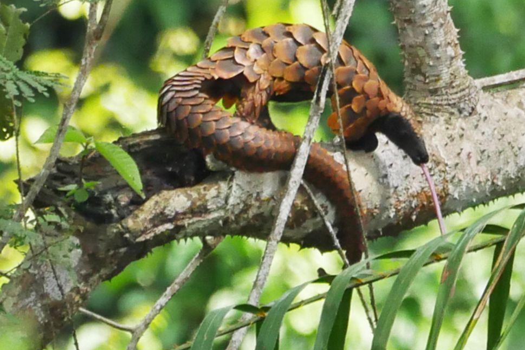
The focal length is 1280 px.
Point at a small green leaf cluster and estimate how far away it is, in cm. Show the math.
Location: (103, 149)
Endpoints: (41, 135), (142, 184)
Apparent span = √((142 - 41)² + (184 - 135)²) = 112 px
True span ≈ 12.9 cm
Depth = focal length · true span / apparent span = 1280 · 12.9 / 112 = 147.4 cm
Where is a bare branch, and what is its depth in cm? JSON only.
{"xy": [153, 315], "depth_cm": 166.9}
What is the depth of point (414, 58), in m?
1.922
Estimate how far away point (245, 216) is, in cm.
166.1
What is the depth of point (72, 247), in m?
1.545
